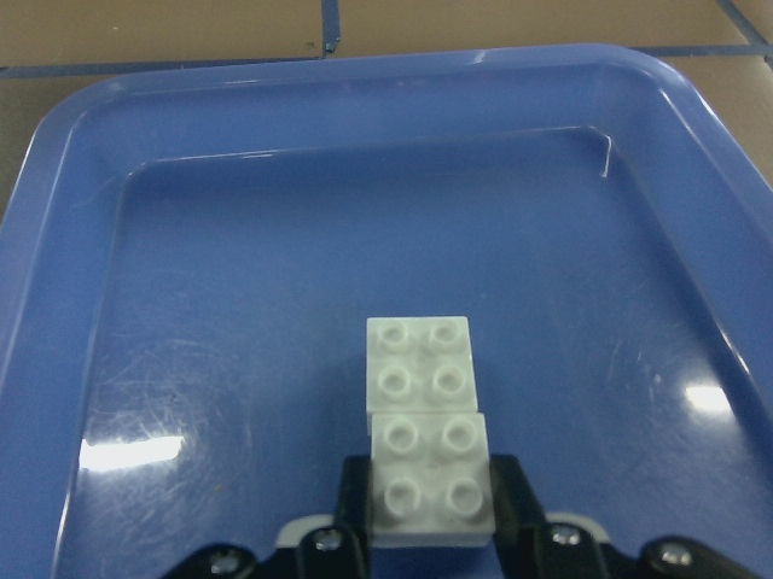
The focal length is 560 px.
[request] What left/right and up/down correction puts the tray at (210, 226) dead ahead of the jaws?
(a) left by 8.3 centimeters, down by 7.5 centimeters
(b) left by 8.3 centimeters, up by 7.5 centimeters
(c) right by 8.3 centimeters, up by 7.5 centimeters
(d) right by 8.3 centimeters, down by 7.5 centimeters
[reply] (b) left by 8.3 centimeters, up by 7.5 centimeters
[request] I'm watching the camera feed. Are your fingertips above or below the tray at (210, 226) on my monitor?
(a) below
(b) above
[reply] (a) below
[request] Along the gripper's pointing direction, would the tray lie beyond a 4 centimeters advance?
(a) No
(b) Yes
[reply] (b) Yes
